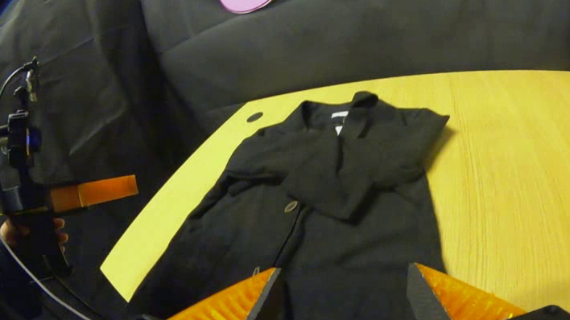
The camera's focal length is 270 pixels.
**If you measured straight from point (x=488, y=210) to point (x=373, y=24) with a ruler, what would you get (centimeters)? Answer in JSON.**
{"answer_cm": 60.3}

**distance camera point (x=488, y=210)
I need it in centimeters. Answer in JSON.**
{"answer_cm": 20.4}

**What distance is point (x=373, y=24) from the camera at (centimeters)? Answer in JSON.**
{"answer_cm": 58.8}

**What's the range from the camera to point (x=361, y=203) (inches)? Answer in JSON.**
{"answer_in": 11.3}

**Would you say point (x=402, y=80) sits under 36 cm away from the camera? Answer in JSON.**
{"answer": false}

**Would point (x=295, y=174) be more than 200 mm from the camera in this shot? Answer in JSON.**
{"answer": true}

